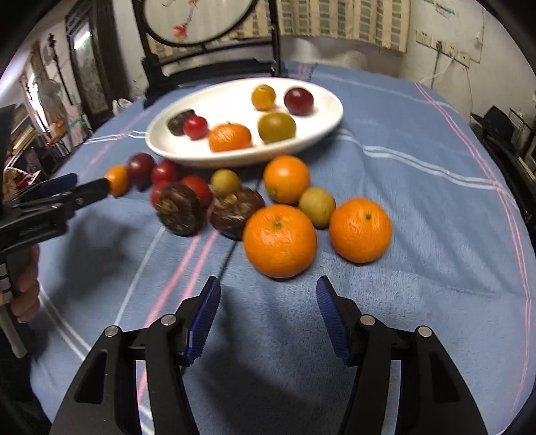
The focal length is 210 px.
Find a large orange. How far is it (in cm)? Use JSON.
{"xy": [279, 241], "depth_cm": 11.2}
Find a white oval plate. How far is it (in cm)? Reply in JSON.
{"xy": [160, 141], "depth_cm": 22.3}
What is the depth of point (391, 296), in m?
0.11
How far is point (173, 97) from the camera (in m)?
0.39
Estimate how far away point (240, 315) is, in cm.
12.1
